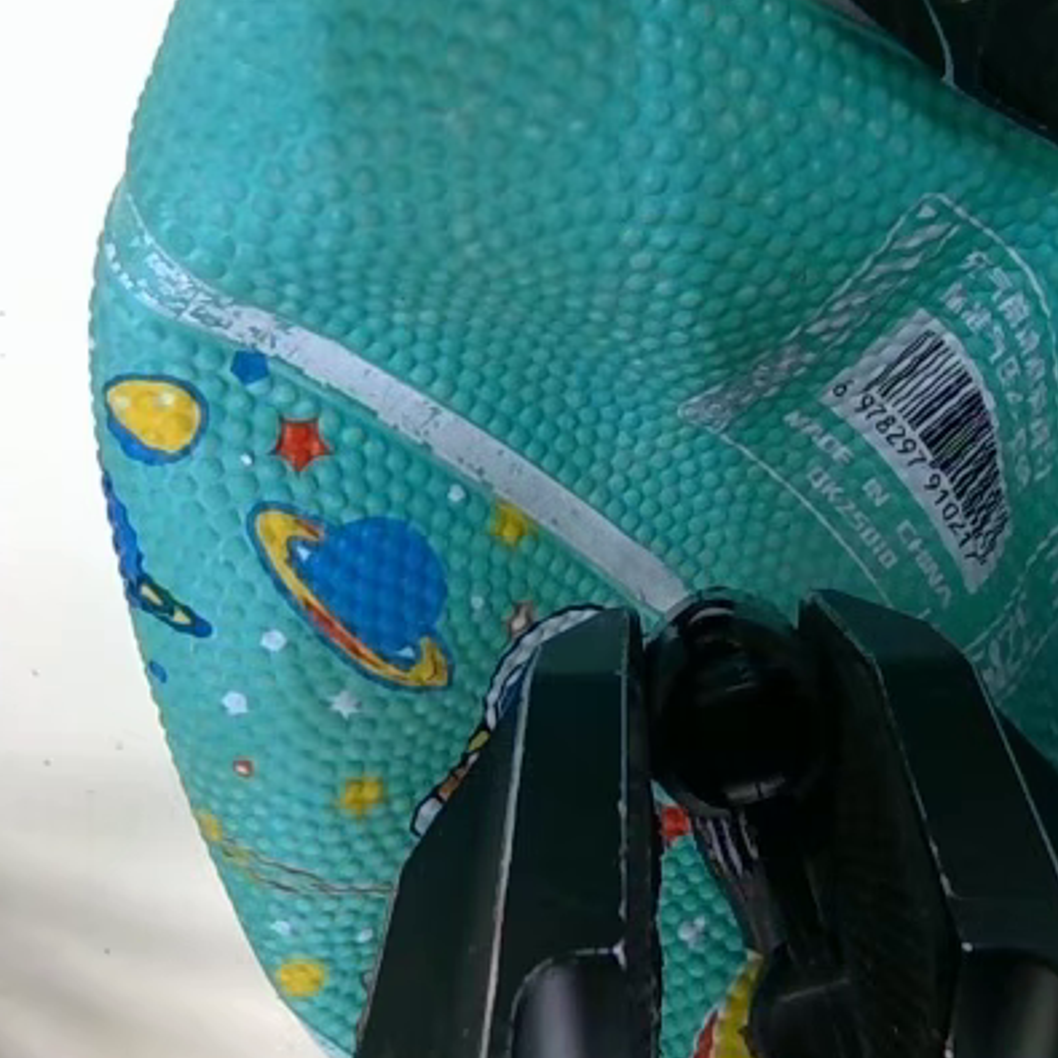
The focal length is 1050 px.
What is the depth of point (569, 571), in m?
0.113
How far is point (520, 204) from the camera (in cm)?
9.2
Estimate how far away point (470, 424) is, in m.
0.106
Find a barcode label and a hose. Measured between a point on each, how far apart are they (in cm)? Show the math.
Barcode label: pixel (928, 486), depth: about 10.7 cm
Hose: pixel (740, 713), depth: about 9.0 cm
Gap in the image plane: about 3.0 cm
Depth gap = 10.7 - 9.0 = 1.7 cm
Total distance = sqrt(gap in the image plane^2 + depth gap^2) = sqrt(3.0^2 + 1.7^2) = 3.4 cm
